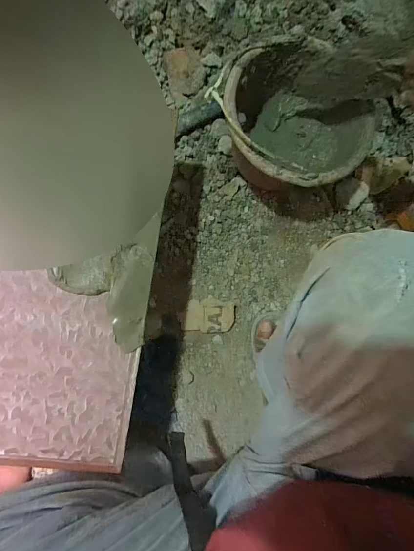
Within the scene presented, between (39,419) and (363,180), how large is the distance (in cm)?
76.3

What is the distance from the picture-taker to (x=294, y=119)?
1.923 feet

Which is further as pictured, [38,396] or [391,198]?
[391,198]

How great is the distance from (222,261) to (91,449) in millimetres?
397

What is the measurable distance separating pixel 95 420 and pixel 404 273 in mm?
375

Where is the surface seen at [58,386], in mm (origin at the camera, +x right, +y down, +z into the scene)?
(-187, 141, 373)

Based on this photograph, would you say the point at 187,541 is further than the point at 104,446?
No

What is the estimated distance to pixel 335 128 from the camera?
22.26 inches

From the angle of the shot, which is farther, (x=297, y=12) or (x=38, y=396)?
(x=297, y=12)

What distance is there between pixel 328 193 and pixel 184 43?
0.467 m

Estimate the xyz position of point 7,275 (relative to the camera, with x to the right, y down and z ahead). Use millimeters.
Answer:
(-255, 0, 378)

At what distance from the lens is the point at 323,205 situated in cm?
65.1

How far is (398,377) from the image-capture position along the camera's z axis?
8.74 inches

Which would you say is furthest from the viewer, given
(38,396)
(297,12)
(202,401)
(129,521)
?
(297,12)

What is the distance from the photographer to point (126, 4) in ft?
1.925

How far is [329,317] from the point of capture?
0.758ft

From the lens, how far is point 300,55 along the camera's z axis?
0.504 meters

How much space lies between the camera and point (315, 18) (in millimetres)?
668

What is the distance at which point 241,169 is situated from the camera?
24.17 inches

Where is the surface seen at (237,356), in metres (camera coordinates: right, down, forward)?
(0.062, 0.166, 0.607)

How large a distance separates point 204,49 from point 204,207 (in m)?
0.356

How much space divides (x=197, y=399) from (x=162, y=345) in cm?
12.9

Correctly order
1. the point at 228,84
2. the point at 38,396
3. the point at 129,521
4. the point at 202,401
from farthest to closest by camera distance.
the point at 202,401
the point at 228,84
the point at 38,396
the point at 129,521
